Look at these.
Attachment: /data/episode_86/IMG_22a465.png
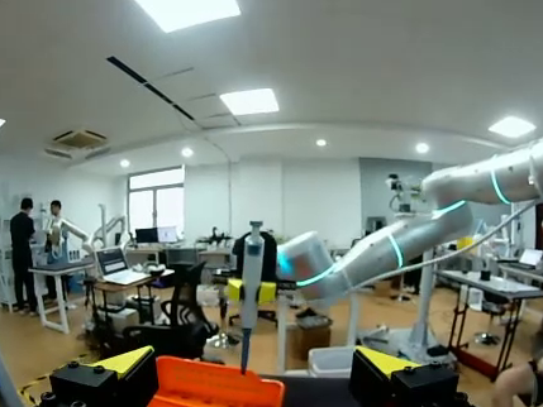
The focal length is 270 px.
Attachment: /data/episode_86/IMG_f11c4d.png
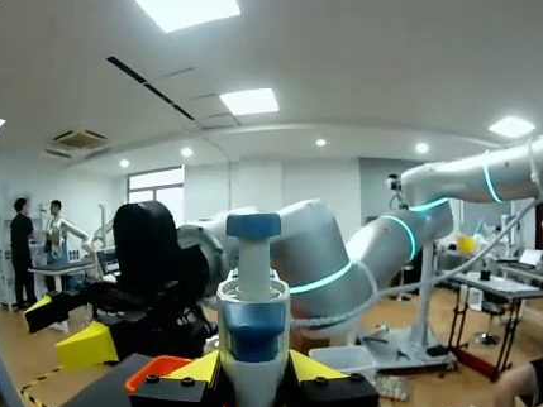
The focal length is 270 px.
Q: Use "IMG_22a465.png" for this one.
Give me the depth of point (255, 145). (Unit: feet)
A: Approximately 15.1 feet.
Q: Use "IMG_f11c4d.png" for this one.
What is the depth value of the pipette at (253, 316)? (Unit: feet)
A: Approximately 0.3 feet.
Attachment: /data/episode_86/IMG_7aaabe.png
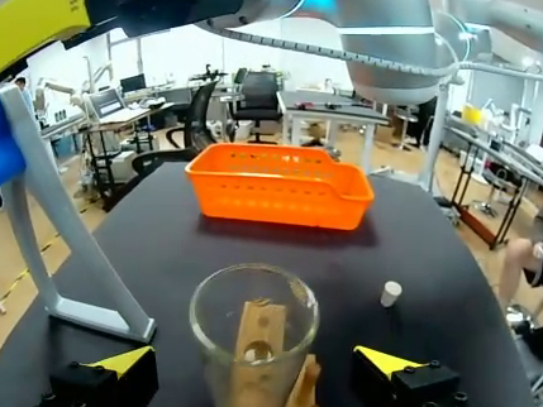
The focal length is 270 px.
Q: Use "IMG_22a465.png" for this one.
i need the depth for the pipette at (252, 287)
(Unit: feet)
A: Approximately 1.1 feet.
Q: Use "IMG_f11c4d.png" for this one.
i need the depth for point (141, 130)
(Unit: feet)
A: Approximately 11.9 feet.
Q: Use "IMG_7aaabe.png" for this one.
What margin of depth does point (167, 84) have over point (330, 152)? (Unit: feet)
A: Approximately 8.5 feet.
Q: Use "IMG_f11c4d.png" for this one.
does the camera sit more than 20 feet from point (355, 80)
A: No.
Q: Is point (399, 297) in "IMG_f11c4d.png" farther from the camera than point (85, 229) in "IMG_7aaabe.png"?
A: Yes.
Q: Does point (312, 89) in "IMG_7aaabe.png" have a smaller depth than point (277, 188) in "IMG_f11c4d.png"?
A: Yes.
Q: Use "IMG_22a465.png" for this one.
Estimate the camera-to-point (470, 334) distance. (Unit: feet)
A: Approximately 7.1 feet.
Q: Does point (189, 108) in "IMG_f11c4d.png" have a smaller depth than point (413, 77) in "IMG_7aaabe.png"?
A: No.
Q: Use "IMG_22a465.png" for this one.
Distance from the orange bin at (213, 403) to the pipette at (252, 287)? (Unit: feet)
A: Approximately 1.2 feet.
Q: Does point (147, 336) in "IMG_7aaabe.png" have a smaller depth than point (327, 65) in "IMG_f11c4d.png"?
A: Yes.
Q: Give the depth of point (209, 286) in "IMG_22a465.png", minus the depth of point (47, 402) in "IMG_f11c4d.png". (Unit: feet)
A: 9.3 feet.
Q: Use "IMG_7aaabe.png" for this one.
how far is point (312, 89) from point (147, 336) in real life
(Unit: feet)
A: Approximately 12.2 feet.
